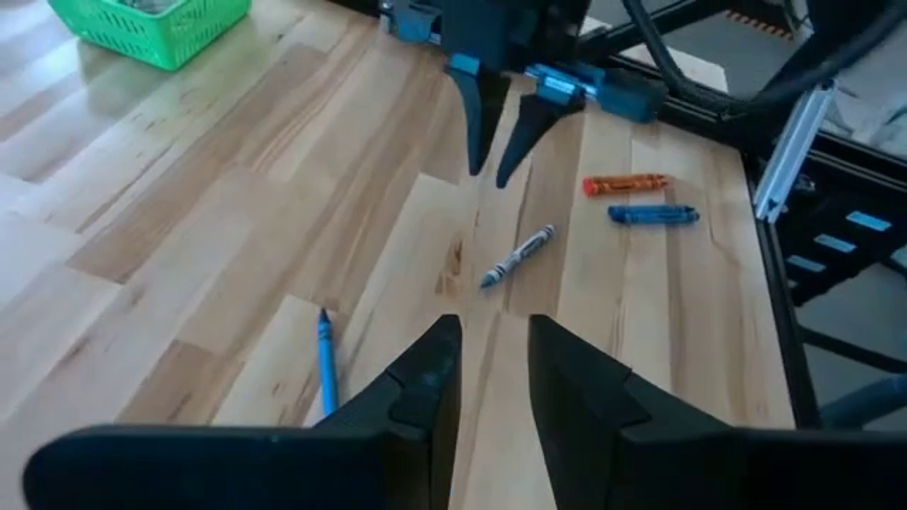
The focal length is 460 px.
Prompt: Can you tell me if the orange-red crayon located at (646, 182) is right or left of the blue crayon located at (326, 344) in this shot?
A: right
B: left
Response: A: right

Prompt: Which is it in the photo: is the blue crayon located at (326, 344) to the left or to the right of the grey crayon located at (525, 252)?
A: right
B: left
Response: B: left

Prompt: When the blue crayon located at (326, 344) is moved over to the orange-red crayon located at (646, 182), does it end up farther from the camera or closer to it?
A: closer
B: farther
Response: B: farther

